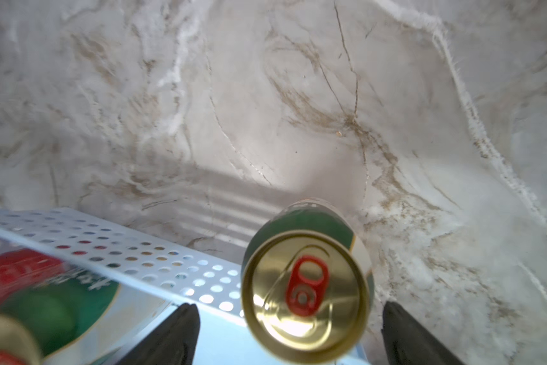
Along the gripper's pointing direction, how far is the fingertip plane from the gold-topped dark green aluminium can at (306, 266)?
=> 0.2 in
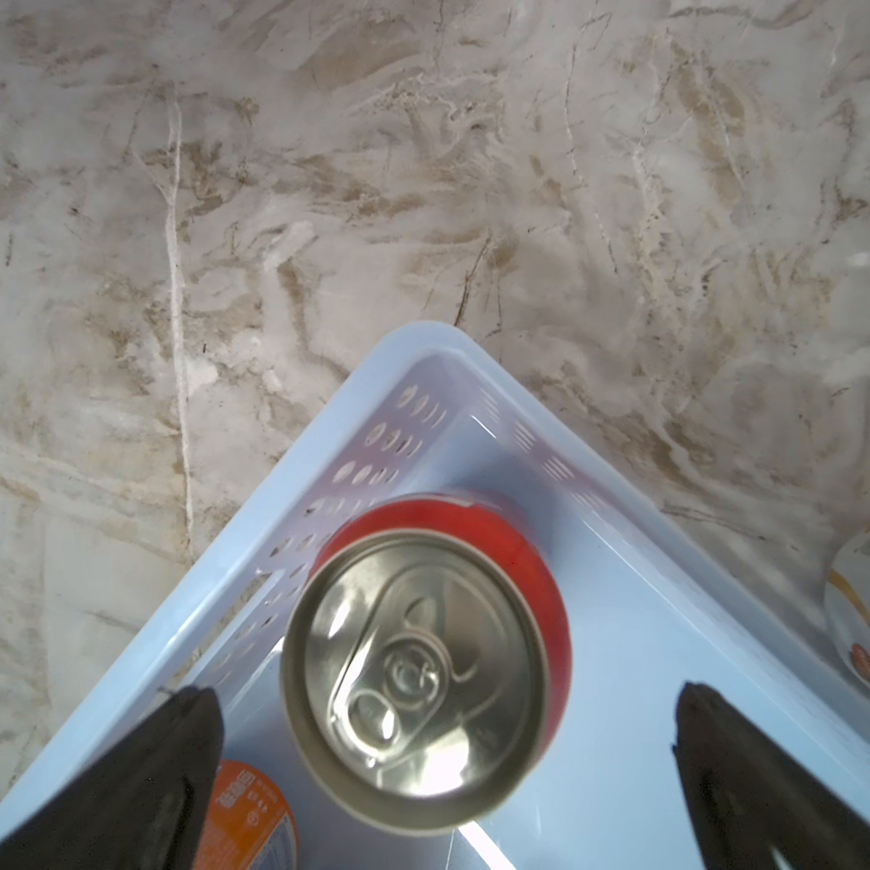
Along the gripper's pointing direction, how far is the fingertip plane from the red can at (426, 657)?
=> 0.3 in
